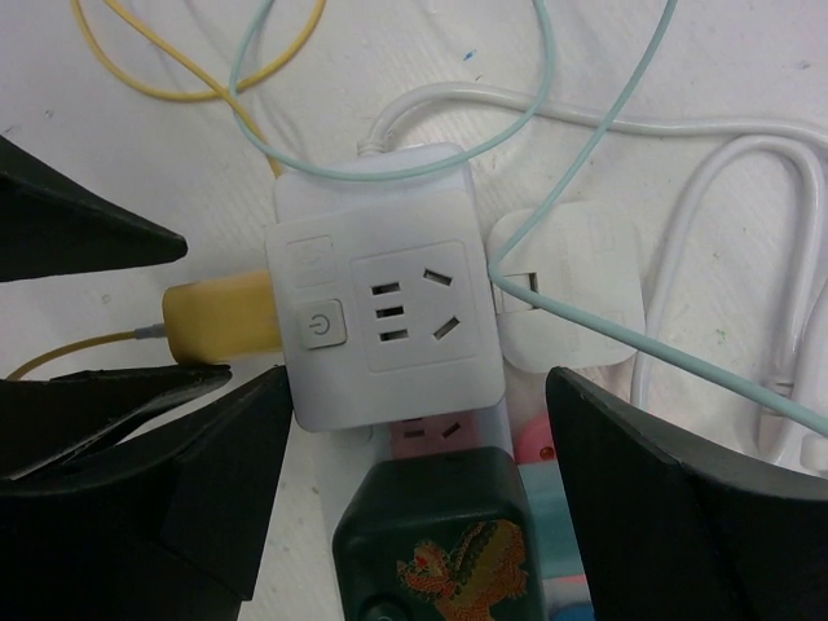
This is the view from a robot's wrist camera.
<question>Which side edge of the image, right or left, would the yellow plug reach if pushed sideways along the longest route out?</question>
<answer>right</answer>
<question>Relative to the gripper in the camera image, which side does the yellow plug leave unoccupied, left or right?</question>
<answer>right</answer>
